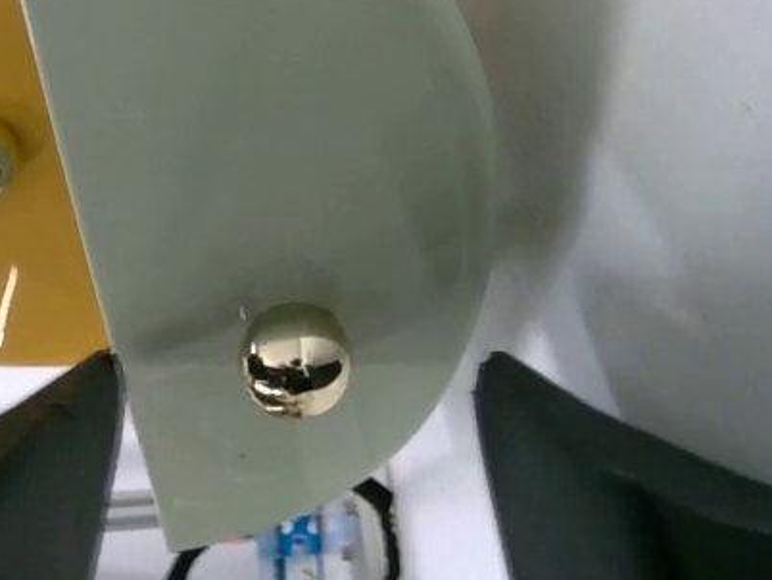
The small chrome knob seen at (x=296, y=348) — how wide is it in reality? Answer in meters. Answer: 0.021 m
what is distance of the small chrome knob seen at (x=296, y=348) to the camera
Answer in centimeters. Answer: 14.5 cm
